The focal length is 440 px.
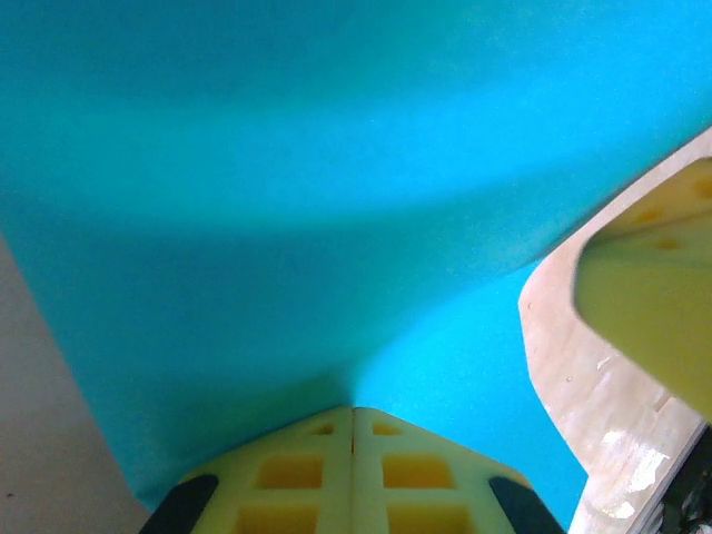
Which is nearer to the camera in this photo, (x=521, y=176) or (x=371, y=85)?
(x=371, y=85)

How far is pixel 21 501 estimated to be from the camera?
61 mm

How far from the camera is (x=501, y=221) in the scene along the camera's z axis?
0.364 ft

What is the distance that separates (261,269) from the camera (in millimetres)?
74

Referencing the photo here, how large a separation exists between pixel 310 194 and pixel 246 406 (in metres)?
0.04

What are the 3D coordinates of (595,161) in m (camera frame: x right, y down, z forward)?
(0.075, -0.033, 0.132)

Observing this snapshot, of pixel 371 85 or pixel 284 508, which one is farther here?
pixel 371 85

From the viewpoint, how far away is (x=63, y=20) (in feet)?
0.17

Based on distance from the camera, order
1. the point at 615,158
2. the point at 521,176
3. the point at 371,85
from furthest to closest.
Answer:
the point at 615,158
the point at 521,176
the point at 371,85

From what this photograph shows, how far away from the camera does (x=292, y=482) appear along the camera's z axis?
73mm

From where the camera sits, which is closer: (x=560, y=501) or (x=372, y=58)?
(x=372, y=58)

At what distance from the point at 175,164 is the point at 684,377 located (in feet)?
0.28

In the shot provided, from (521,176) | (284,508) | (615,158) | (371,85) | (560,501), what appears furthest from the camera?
(560,501)

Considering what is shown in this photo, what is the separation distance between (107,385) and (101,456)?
12 mm

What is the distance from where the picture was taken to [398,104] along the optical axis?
0.08 metres

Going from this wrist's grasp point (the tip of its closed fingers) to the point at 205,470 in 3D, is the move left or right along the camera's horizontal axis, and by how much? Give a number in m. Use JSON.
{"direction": "left", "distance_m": 0.023}

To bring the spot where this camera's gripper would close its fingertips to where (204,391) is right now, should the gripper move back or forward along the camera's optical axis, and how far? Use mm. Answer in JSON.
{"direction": "back", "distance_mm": 21}

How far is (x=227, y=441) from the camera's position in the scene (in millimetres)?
78

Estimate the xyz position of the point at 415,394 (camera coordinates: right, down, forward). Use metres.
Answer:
(0.016, 0.030, 0.105)

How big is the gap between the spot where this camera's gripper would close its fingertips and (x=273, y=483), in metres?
0.03

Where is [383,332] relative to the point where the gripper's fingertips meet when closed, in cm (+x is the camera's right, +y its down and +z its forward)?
(0.7, -2.1, 0.1)

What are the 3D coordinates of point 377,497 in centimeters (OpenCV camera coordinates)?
(0.4, 3.1, 6.0)

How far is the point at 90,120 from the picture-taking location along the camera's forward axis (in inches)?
2.21

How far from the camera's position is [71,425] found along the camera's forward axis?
0.206 ft

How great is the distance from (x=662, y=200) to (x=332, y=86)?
0.07 m

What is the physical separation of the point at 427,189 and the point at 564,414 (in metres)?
0.12
